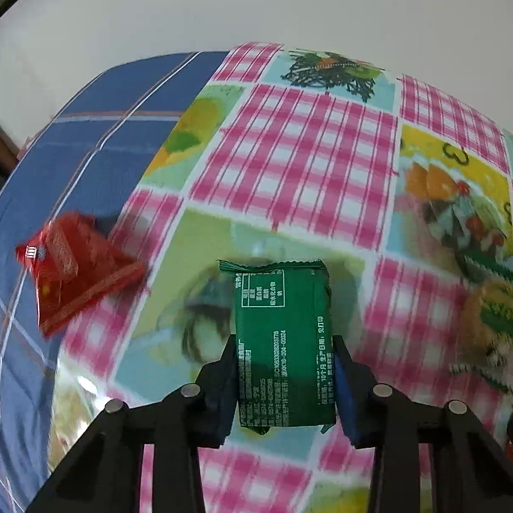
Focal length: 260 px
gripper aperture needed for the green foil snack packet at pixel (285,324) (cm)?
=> 3.9
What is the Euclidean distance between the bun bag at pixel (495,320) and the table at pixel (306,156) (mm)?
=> 158
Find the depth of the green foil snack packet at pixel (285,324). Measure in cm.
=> 10.5
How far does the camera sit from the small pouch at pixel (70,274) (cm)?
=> 10.5
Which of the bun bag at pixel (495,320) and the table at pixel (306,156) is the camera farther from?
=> table
